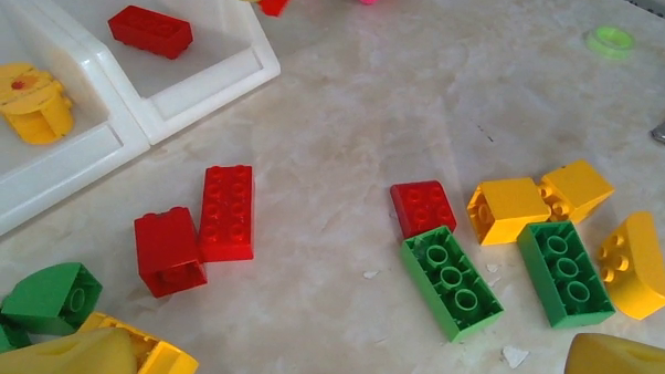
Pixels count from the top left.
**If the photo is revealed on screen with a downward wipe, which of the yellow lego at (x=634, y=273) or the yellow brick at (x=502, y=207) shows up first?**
the yellow brick

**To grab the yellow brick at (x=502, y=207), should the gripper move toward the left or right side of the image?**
right

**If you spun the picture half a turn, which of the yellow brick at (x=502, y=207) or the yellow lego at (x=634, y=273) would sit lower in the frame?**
the yellow brick

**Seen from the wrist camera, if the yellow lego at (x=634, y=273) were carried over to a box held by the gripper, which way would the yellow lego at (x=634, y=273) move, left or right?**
left

